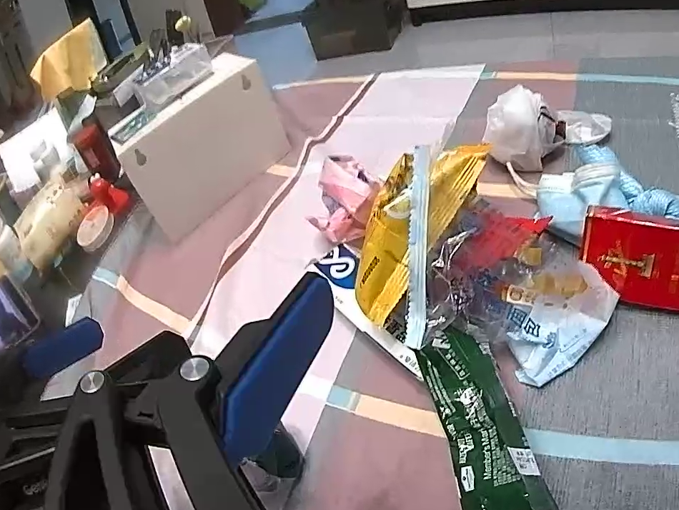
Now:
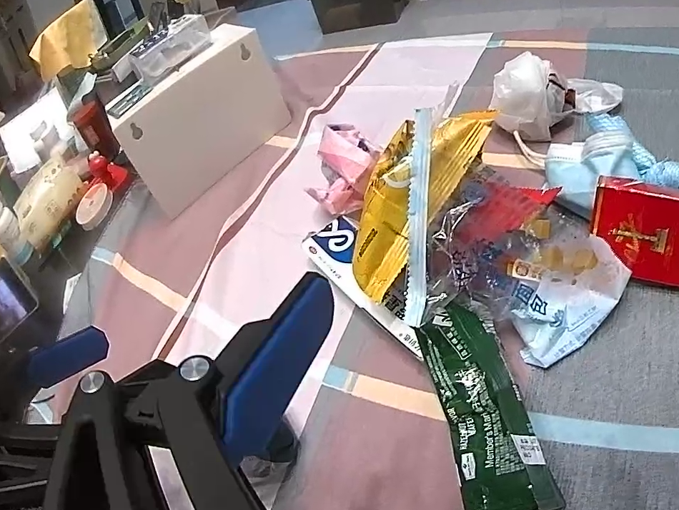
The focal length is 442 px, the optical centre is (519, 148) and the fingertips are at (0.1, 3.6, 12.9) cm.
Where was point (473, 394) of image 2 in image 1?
[471, 411]
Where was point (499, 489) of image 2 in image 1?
[497, 499]
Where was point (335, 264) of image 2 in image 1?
[337, 290]
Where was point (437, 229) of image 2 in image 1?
[435, 257]
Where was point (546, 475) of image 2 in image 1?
[541, 486]
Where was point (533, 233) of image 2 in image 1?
[526, 260]
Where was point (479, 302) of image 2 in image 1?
[475, 326]
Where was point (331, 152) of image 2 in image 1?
[331, 183]
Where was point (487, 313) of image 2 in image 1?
[483, 336]
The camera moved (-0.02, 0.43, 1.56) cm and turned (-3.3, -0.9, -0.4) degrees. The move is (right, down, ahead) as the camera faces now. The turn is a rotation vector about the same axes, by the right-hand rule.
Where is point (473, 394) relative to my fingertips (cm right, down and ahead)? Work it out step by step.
In image 1: (471, 411)
Lens distortion: too large to triangulate
Estimated depth ≈ 19.2 cm
Right of the camera ≈ -2.3 cm
Down from the camera ≈ 12.0 cm
From the fingertips = (right, down, depth) - fingertips = (-2.3, 12.0, 19.2) - (0.1, 3.6, 12.9) = (-2.4, 8.4, 6.3) cm
Would closing now pinch that exact spot? no
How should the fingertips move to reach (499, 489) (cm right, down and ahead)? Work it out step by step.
In image 1: (497, 499)
Lens distortion: too large to triangulate
Estimated depth ≈ 15.3 cm
Right of the camera ≈ -0.9 cm
Down from the camera ≈ 15.2 cm
From the fingertips = (right, down, depth) - fingertips = (-0.9, 15.2, 15.3) - (0.1, 3.6, 12.9) = (-1.0, 11.6, 2.4) cm
Would closing now pinch that exact spot? no
